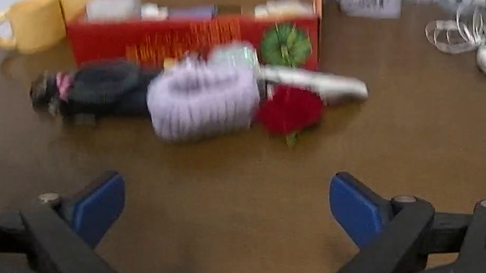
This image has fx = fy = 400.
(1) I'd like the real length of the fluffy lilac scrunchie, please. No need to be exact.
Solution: roughly 4 in
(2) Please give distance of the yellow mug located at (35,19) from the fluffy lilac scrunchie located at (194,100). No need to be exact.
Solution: roughly 16 in
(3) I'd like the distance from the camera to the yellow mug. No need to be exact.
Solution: roughly 23 in
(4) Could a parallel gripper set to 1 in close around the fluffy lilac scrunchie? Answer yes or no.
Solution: no
